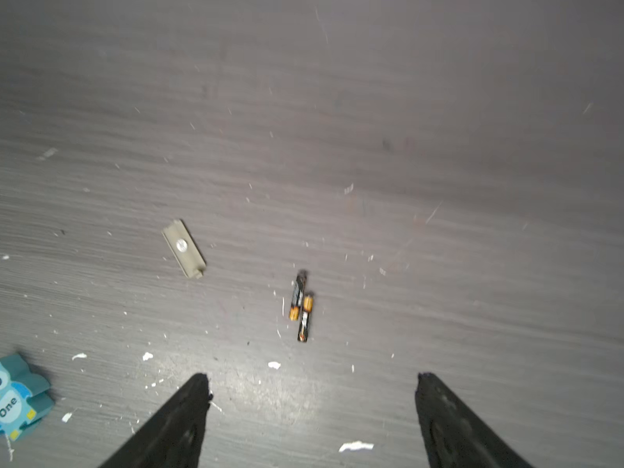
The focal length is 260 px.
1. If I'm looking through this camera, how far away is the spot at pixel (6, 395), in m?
0.268
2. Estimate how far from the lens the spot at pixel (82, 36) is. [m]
0.309
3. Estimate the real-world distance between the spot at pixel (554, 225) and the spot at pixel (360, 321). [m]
0.222
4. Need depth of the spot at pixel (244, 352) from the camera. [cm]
27.6
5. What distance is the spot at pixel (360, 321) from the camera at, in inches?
10.7
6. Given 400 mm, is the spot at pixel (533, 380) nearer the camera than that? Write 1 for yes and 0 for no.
1
